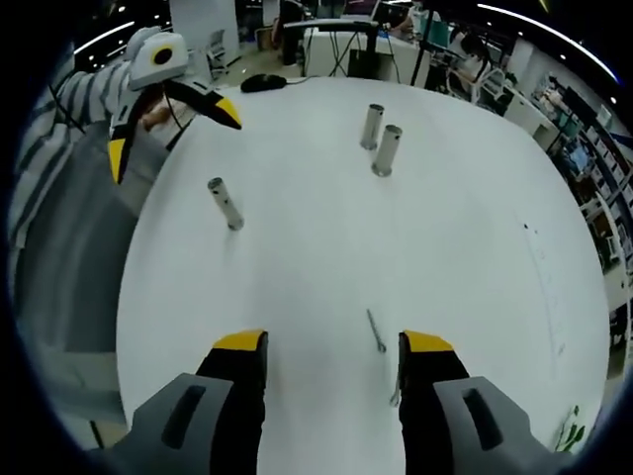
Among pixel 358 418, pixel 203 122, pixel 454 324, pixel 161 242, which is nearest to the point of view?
pixel 358 418

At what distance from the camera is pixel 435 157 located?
0.27 m

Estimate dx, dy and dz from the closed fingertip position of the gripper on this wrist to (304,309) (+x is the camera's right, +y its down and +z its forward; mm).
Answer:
(-23, -6, 42)

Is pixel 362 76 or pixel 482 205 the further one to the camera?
pixel 362 76

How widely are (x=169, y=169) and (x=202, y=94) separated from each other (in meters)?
0.14

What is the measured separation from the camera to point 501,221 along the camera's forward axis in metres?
0.23

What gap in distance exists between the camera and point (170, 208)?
0.21m

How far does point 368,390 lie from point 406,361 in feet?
0.29

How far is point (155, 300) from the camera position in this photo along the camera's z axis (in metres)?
0.16

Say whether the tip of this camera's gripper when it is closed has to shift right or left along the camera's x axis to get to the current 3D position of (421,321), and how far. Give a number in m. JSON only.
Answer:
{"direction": "right", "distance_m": 0.081}

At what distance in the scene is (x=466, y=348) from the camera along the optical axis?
0.15 meters

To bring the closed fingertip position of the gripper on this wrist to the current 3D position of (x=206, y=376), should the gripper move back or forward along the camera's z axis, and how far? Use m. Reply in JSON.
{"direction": "back", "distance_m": 0.066}

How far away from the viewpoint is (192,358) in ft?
0.45

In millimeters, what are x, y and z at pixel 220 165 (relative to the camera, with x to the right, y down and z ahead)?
(-146, -104, 247)

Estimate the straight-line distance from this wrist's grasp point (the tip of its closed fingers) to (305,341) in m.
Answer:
0.04

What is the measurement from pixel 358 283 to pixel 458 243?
12.8 cm

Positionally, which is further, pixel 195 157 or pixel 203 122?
pixel 203 122

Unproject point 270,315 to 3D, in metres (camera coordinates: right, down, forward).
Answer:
(-0.047, 0.061, 0.164)

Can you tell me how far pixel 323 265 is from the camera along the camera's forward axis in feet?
0.61

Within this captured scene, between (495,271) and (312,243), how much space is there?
216mm

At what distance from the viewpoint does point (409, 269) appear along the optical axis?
18.8 centimetres

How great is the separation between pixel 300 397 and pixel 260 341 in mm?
86

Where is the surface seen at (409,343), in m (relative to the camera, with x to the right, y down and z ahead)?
(0.040, 0.049, 0.088)

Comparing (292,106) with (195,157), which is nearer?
(195,157)

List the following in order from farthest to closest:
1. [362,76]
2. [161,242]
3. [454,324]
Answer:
[362,76] > [161,242] > [454,324]

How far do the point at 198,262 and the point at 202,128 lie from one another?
0.930ft

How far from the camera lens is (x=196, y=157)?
0.844ft
